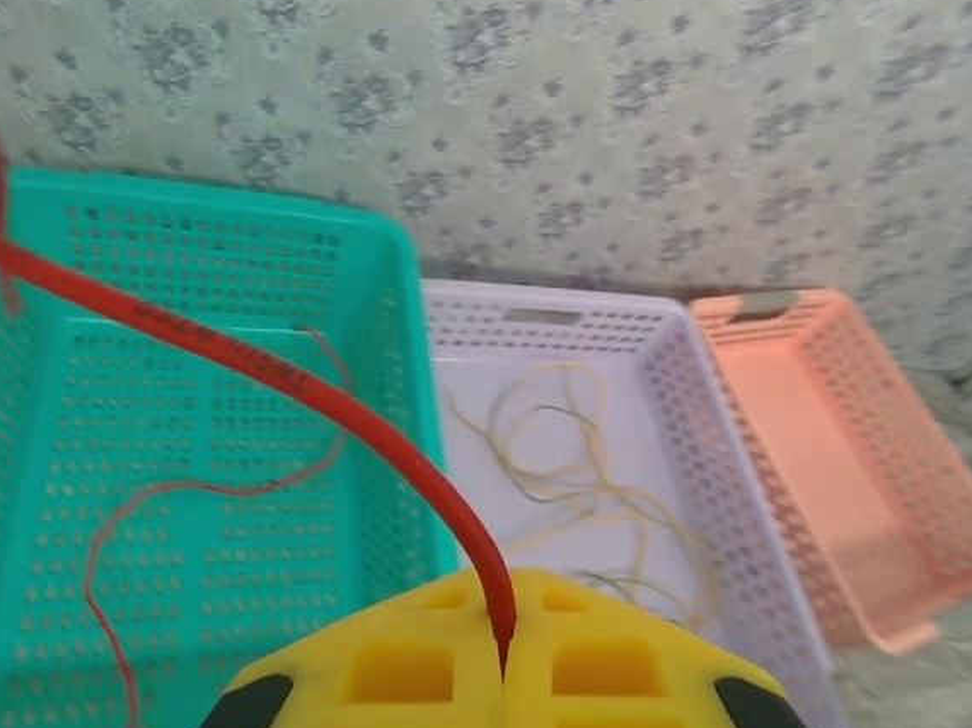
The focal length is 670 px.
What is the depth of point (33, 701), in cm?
33.9
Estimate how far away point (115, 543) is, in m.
0.391
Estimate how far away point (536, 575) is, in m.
0.088
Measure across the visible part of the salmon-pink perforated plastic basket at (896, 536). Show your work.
Real size ≈ 29.6 cm
Edges: (774, 293), (935, 615)
Apparent size = √((935 − 774)² + (615 − 293)²) = 360 px
